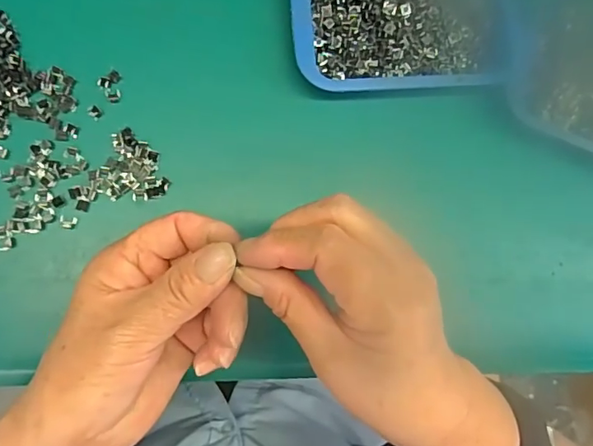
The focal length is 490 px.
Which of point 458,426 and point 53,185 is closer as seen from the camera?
point 458,426

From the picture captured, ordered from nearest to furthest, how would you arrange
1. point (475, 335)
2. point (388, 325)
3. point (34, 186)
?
point (388, 325) → point (34, 186) → point (475, 335)

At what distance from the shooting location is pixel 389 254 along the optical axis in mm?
199

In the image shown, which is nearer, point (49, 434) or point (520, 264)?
point (49, 434)

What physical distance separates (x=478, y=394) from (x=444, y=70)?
8.25 inches

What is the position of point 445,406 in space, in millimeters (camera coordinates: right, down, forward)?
(66, 80, 221)

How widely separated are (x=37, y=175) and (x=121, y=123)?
0.189ft

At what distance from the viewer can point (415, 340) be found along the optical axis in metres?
0.192

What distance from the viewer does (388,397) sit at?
0.672ft

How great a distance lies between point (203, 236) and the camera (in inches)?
8.88

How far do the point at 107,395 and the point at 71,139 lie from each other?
0.166m

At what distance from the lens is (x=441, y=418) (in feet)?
0.720

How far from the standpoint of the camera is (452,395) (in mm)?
224

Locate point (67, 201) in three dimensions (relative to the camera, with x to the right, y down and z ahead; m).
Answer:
(-0.138, -0.013, 0.295)

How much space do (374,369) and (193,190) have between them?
0.165m

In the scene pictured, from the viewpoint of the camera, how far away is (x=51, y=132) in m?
0.296

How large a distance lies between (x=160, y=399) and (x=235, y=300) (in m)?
0.068

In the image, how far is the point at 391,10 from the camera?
315 mm

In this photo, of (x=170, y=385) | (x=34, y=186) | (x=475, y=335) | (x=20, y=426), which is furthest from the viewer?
(x=475, y=335)

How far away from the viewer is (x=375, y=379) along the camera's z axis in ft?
0.662

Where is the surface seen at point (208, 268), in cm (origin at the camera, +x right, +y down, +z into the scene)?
(-3.8, 1.9, 21.2)

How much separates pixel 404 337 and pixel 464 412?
6.5 cm

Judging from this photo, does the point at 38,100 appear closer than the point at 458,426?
No
